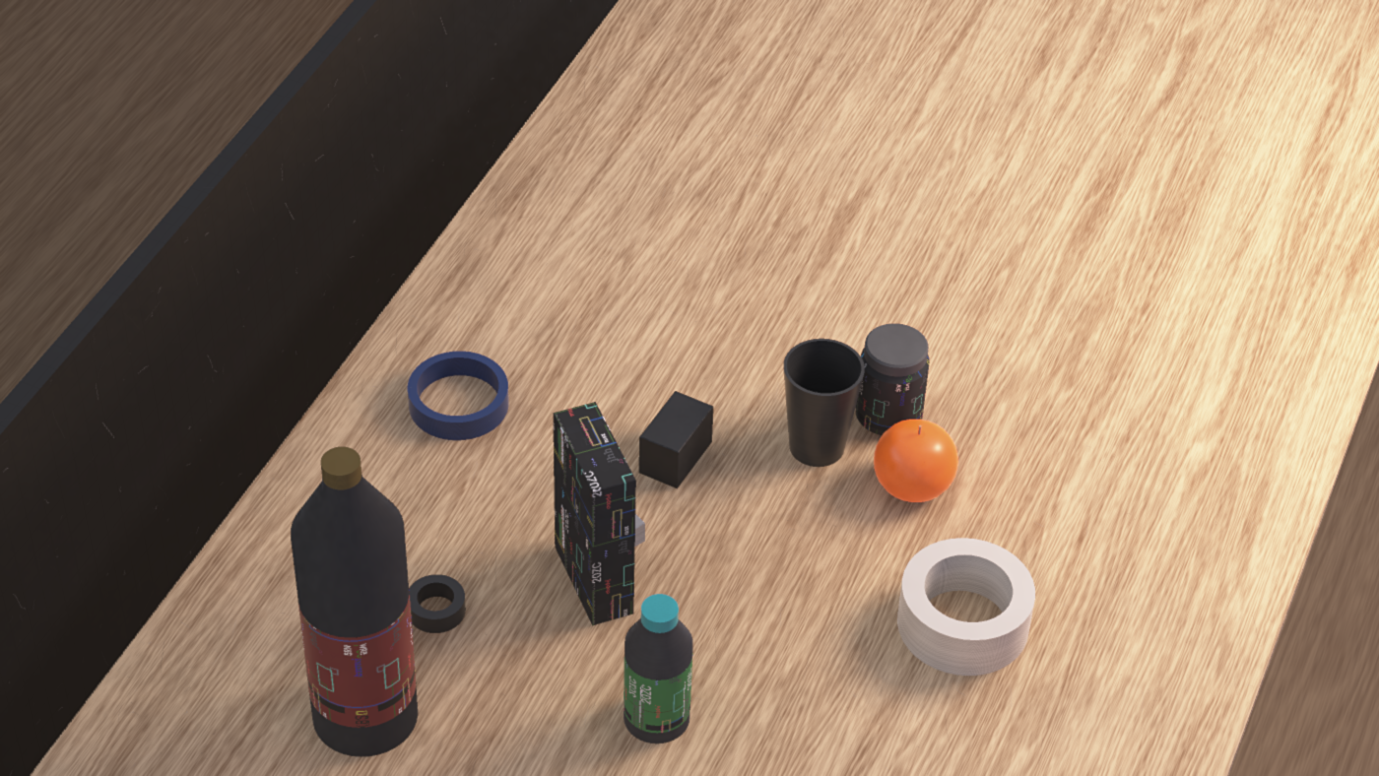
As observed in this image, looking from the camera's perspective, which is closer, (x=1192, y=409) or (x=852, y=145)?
(x=1192, y=409)

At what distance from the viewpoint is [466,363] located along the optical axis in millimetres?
2507

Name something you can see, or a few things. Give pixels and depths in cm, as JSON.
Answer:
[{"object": "cup", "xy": [820, 399], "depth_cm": 237.0}]

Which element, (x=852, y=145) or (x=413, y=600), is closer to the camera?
(x=413, y=600)

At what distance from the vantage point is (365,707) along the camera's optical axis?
215.8 cm

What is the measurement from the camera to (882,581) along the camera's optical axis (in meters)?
2.353

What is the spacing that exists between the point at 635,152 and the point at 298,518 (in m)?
0.813

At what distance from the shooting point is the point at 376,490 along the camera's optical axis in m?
2.055

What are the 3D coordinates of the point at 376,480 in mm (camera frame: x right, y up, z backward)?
(-284, -84, -2422)

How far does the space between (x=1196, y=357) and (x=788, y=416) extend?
1.388 feet

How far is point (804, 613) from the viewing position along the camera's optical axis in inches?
91.56

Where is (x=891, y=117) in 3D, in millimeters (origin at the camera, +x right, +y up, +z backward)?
(212, 284, -2803)

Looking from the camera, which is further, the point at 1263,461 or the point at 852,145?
the point at 852,145

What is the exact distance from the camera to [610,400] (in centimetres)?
250.1

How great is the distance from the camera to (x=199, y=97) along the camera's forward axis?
4.213 m

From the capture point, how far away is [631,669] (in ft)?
7.112

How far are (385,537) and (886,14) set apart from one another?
1.118 m

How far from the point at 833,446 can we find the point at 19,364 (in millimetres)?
1739
